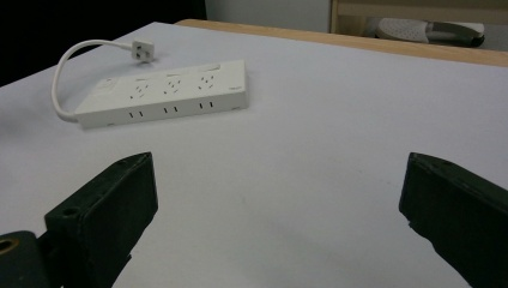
- How wide must the gripper open to fit around the plug at (x=141, y=51)? Tell me briefly.
- 3.4 cm wide.
